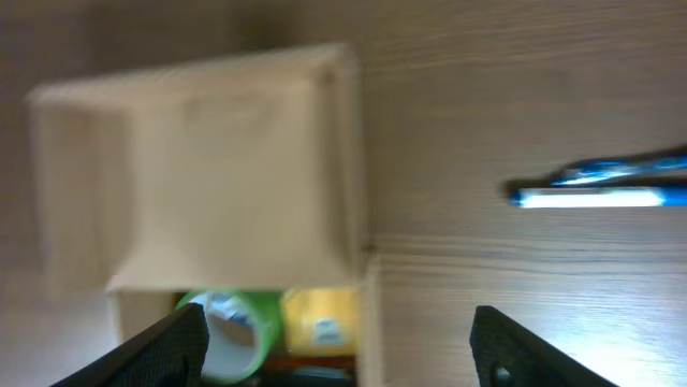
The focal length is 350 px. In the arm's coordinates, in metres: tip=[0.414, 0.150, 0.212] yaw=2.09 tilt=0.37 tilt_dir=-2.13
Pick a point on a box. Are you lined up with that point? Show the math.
Box: pixel (199, 155)
Going straight down, the gripper lands at: (386, 206)
Offset right in the picture ~ -0.121 m
Offset up in the picture ~ 0.045 m
Picture right, in the arm's axes = (cos(yaw), sin(yaw)) = (cos(2.09), sin(2.09)) = (-0.496, 0.868)
Picture up, in the arm's axes = (-sin(yaw), cos(yaw)) = (-0.868, -0.496)
Move = offset right * picture right + offset up * picture up = -0.121 * (-0.496, 0.868) + 0.045 * (-0.868, -0.496) = (0.021, -0.127) m
New position = tip + move = (0.414, 0.150) + (0.021, -0.127) = (0.435, 0.023) m
Distance to move = sqrt(0.021**2 + (-0.127)**2) = 0.129 m
Lined up (within 0.02 m)? 0.129 >= 0.02, so no
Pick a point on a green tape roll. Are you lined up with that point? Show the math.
Green tape roll: pixel (239, 344)
Going straight down, the gripper lands at: (386, 206)
Offset right in the picture ~ -0.142 m
Offset up in the picture ~ -0.142 m
Picture right, in the arm's axes = (cos(yaw), sin(yaw)) = (cos(2.09), sin(2.09)) = (-0.496, 0.868)
Picture up, in the arm's axes = (-sin(yaw), cos(yaw)) = (-0.868, -0.496)
Move = offset right * picture right + offset up * picture up = -0.142 * (-0.496, 0.868) + (-0.142) * (-0.868, -0.496) = (0.194, -0.053) m
New position = tip + move = (0.414, 0.150) + (0.194, -0.053) = (0.608, 0.097) m
Distance to move = sqrt(0.194**2 + (-0.053)**2) = 0.201 m
Lined up (within 0.02 m)? 0.201 >= 0.02, so no
